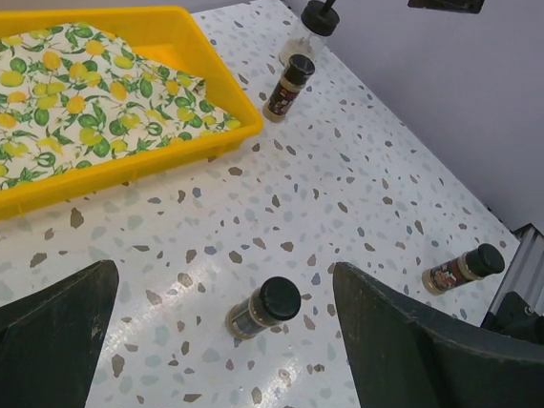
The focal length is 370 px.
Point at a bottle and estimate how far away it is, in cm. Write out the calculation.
Location: (483, 261)
Opposite edges: (423, 282), (501, 254)
Apparent size = sqrt((501 - 423)^2 + (282 - 254)^2) = 83 px
Actual size ≈ 11.1 cm
Distance = focal length * actual size / apparent size = 370 * 11.1 / 83 = 49.5 cm
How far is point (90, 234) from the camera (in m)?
0.41
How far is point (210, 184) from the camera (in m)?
0.50
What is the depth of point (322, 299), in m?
0.48
